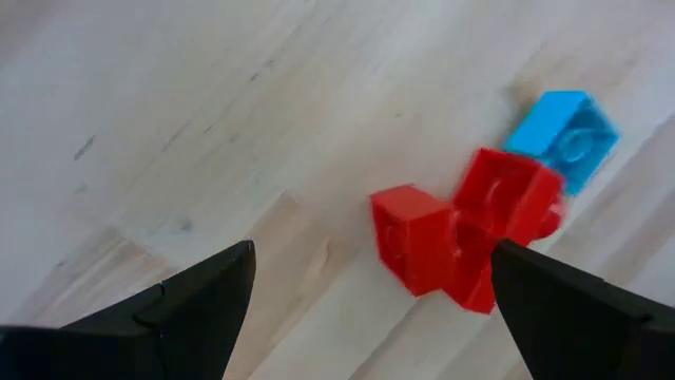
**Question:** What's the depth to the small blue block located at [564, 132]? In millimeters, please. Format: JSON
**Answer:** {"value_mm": 136}

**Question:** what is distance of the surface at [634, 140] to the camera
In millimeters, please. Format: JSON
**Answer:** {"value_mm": 178}

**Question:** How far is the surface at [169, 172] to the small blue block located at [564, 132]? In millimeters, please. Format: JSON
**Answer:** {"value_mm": 151}

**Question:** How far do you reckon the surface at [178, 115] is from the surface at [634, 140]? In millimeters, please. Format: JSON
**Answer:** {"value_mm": 218}

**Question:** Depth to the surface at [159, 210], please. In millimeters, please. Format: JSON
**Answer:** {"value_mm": 120}

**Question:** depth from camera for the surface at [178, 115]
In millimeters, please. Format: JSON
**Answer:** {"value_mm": 113}

